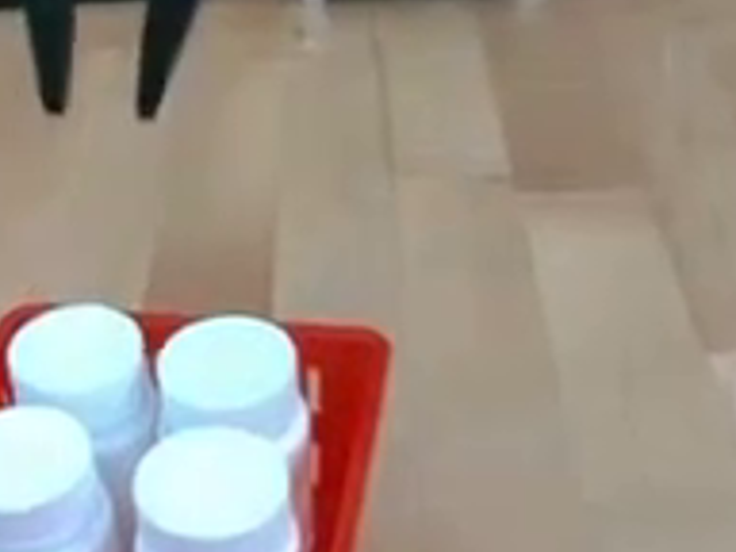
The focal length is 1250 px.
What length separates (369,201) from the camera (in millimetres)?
518

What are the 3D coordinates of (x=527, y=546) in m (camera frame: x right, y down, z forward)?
(0.045, 0.079, 0.368)

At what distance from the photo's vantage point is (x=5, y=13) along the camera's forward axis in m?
0.677

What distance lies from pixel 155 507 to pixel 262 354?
0.057 m

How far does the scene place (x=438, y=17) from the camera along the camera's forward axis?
2.133 feet

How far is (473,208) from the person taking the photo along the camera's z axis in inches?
20.13

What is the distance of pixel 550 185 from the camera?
52.3cm

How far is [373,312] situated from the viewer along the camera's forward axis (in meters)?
0.458

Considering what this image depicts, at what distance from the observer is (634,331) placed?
0.448m

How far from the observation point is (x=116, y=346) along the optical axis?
1.068 feet

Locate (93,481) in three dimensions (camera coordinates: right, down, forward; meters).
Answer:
(-0.067, 0.050, 0.297)

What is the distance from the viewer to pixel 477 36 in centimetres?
63.3

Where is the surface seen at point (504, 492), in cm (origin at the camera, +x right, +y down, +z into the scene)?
(4.0, 6.6, 38.5)
